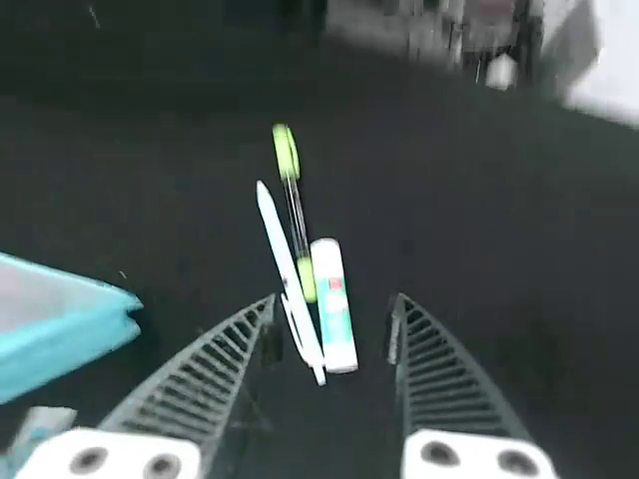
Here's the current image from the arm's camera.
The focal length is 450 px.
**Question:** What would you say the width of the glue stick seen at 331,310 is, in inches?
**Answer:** To fit around the glue stick seen at 331,310, the fingers should spread 0.7 in.

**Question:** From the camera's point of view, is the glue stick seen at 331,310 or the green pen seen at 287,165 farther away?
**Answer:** When the green pen seen at 287,165 and the glue stick seen at 331,310 are compared by camera distance, the farther is the green pen.

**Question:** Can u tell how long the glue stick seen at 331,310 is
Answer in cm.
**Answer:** From one end to the other, the glue stick seen at 331,310 is roughly 8.6 cm.

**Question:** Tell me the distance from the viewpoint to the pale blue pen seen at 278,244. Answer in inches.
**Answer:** The pale blue pen seen at 278,244 appears at a camera distance of 11.9 in.

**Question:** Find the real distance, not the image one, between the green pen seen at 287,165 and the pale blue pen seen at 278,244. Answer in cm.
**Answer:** Between the green pen seen at 287,165 and the pale blue pen seen at 278,244, the distance is 5.9 cm.

